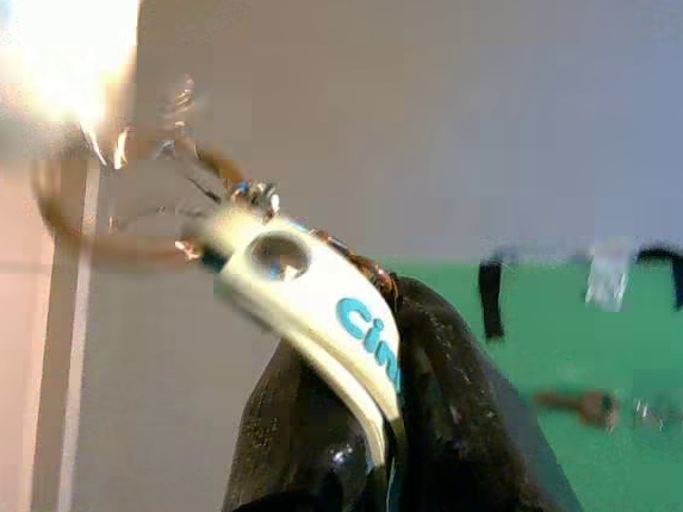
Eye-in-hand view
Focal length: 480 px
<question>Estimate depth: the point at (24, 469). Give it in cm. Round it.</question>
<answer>75</answer>
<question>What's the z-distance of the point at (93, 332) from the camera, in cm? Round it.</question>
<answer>73</answer>
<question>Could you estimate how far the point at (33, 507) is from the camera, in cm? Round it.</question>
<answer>75</answer>
